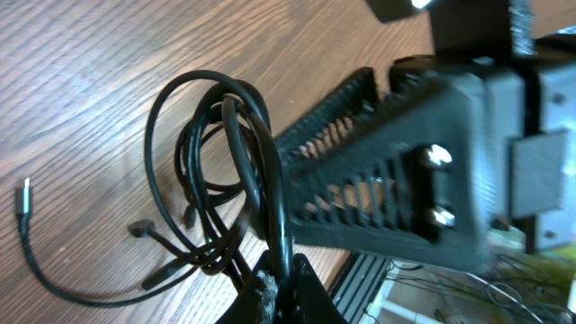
Checking the spot at (25, 42) against the spot at (278, 267), the one with less depth is the spot at (278, 267).
A straight line from the spot at (379, 140) to the spot at (94, 238) would be 278 millimeters long.
The spot at (148, 149) lies at roughly 278 millimeters from the camera.
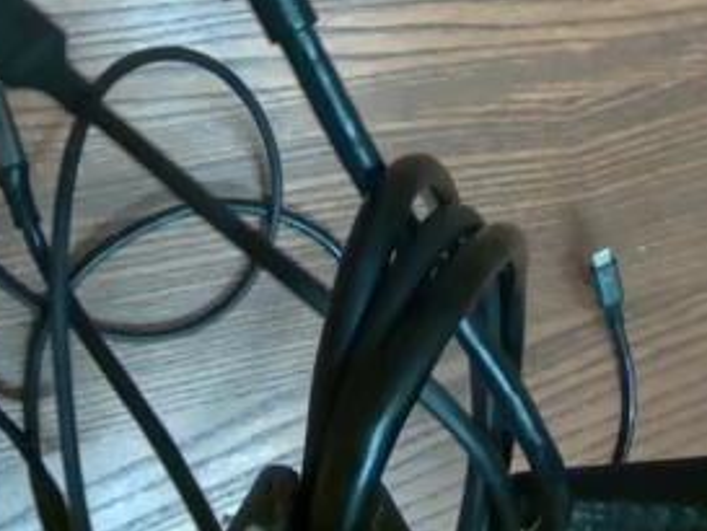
Checking the spot at (58, 198) against the spot at (464, 262), the one with less depth is the spot at (464, 262).
A straight line from the spot at (208, 99) to the spot at (692, 242) would be 219 millimeters long.
The spot at (350, 71) lies at roughly 304 millimeters from the camera.
